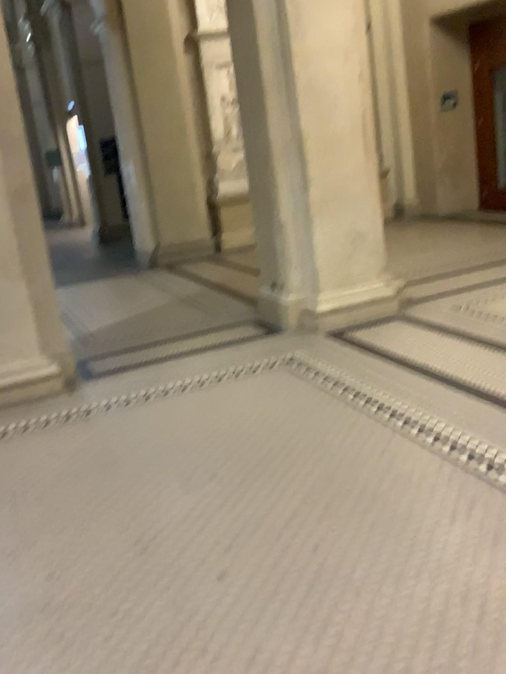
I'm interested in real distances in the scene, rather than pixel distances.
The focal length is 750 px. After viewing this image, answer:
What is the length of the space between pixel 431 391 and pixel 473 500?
50.4 inches

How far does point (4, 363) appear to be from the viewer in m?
4.86

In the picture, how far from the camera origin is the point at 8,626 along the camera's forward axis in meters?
2.60

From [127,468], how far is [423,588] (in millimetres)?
1705

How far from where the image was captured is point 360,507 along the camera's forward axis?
3077 millimetres

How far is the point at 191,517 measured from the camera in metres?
3.17

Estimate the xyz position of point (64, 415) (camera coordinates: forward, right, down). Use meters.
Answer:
(4.58, -1.14, 0.48)

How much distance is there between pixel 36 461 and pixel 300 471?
1451 millimetres

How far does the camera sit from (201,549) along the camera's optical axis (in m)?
2.91

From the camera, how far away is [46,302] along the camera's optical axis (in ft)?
16.2

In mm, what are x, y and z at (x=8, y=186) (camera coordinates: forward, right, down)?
(4754, -1573, -964)

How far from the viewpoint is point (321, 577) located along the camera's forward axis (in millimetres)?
2638

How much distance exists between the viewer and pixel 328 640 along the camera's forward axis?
233 cm

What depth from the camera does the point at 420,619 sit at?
2.37 m

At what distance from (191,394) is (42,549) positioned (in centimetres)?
174

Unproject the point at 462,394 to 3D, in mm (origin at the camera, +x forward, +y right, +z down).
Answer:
(4144, 1144, 312)
